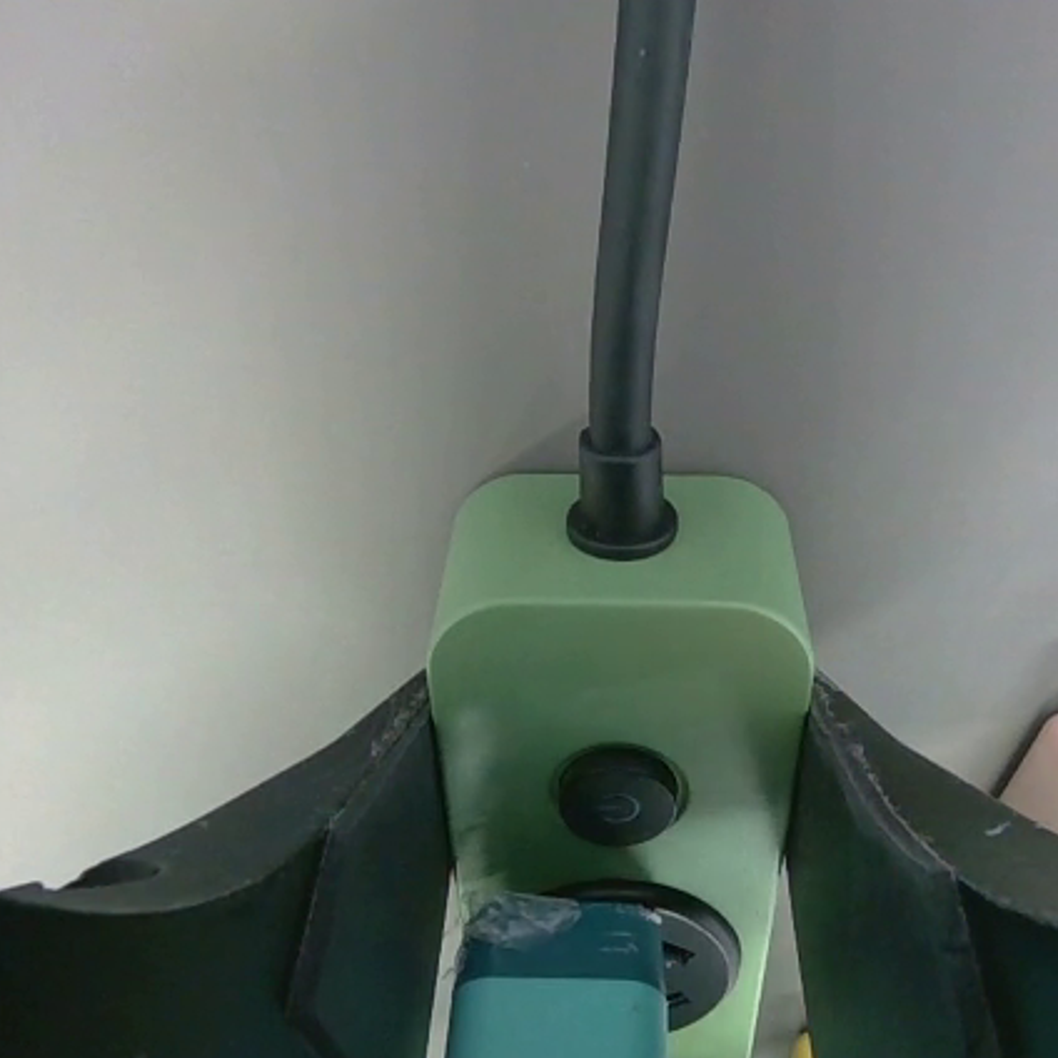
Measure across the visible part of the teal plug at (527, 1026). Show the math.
Real span ≈ 2.5 cm
Endpoints: (450, 1026), (667, 1026)
Apparent span = 667 − 450 = 217 px
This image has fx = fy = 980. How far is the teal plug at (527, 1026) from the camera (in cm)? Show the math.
Depth = focal length × real span ÷ apparent span = 980 × 2.5 ÷ 217 = 11.3 cm
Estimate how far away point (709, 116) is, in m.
0.106
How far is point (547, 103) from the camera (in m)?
0.105
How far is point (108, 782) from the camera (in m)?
0.162
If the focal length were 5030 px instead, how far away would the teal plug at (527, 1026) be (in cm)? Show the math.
Depth = focal length × real span ÷ apparent span = 5030 × 2.5 ÷ 217 = 57.9 cm
